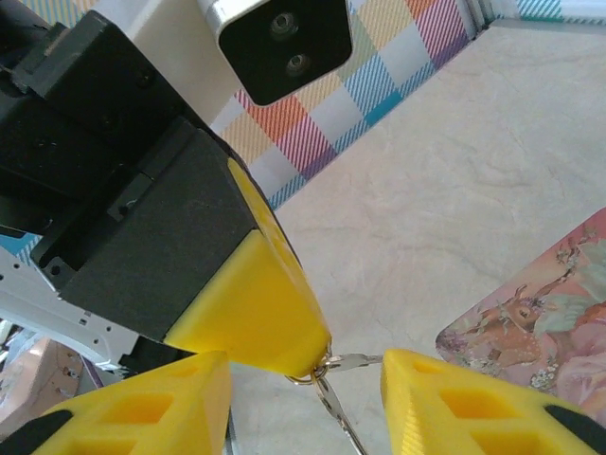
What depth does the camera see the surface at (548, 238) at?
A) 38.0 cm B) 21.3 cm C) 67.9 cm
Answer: A) 38.0 cm
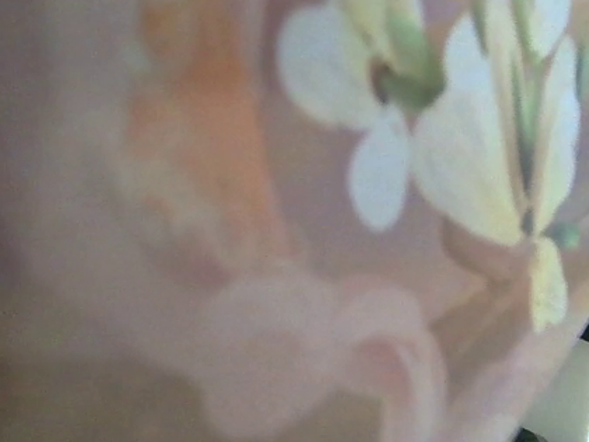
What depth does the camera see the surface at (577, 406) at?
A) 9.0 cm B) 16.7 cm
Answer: B) 16.7 cm
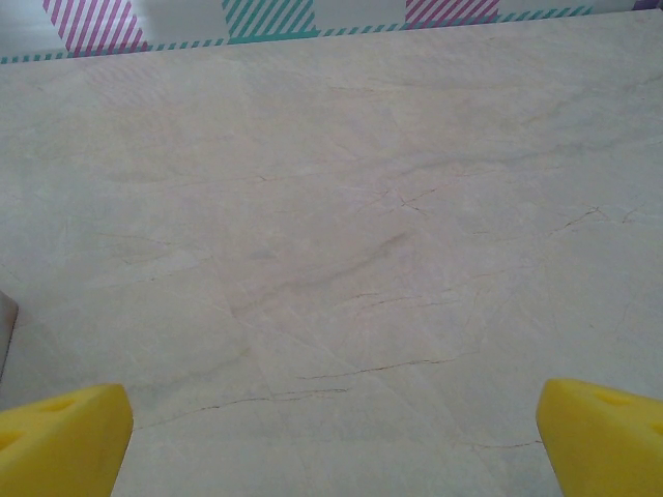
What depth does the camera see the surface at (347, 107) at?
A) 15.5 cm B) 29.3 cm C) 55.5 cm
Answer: B) 29.3 cm
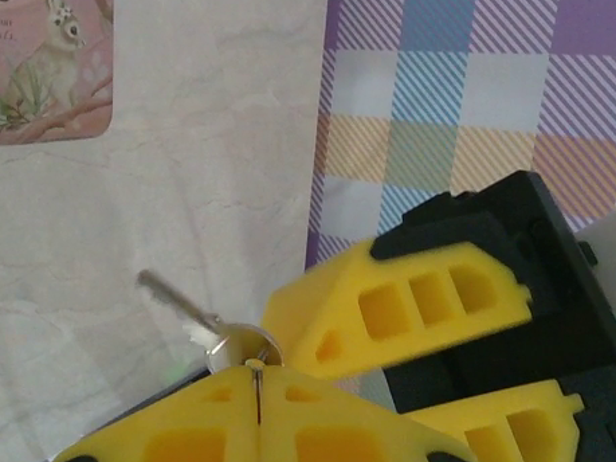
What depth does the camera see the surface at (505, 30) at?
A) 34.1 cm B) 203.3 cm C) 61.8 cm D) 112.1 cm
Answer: C) 61.8 cm
